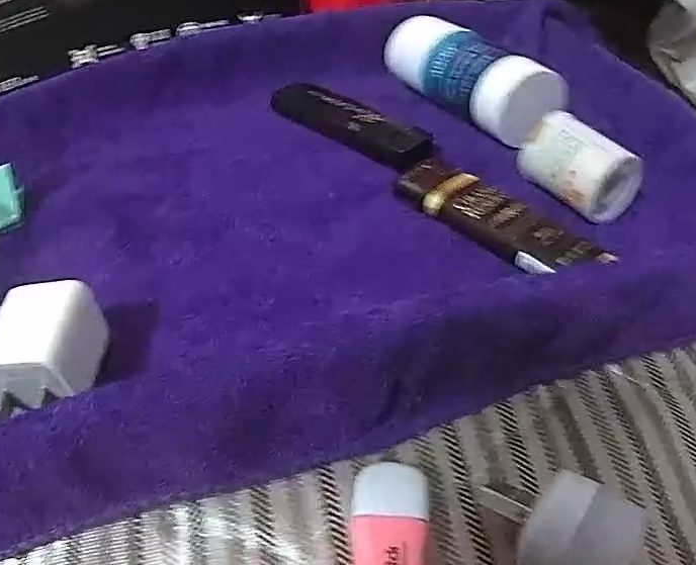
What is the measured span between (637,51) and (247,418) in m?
0.32

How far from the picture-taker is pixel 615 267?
0.451 feet

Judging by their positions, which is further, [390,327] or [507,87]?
[507,87]

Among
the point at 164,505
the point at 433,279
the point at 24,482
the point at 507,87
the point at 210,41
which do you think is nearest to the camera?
the point at 24,482

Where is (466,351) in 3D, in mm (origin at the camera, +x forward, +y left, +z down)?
(134, -26, 15)

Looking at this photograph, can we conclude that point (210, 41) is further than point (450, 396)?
Yes

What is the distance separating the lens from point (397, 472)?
12.8 cm

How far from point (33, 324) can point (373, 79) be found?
0.650 ft

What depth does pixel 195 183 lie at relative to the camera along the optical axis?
9.10 inches

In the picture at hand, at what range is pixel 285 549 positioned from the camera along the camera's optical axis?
12.8 centimetres

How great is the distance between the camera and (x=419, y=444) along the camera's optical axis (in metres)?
0.15

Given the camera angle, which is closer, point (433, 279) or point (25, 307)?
point (25, 307)

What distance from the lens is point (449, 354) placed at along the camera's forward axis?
0.435ft

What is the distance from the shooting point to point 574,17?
0.29 m

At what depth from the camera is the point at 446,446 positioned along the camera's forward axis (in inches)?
5.69

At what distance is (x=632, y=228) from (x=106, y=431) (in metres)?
0.18

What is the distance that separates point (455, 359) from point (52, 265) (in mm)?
147

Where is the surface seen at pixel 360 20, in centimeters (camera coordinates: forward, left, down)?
(28.3, -0.4, -12.9)

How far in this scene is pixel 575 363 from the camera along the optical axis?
0.497ft

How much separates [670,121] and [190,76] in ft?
0.67

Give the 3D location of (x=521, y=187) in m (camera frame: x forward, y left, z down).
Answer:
(0.219, -0.061, -0.037)

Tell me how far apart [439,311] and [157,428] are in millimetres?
62

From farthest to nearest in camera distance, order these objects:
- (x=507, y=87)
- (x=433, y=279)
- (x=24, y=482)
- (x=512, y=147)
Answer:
(x=512, y=147), (x=507, y=87), (x=433, y=279), (x=24, y=482)
